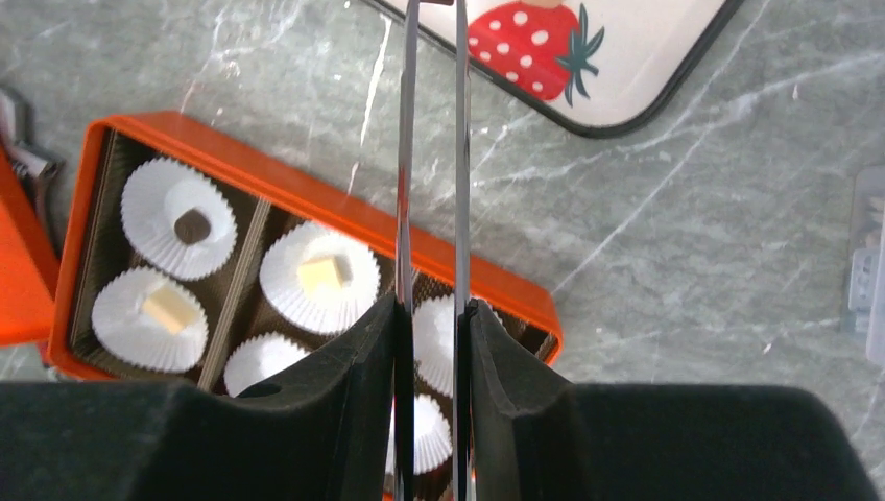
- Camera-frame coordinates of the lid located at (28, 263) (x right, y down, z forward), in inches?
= (-12.3, 0.4, 13.1)
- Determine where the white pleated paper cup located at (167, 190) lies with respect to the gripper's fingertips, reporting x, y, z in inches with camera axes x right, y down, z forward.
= (-7.8, -2.4, 6.9)
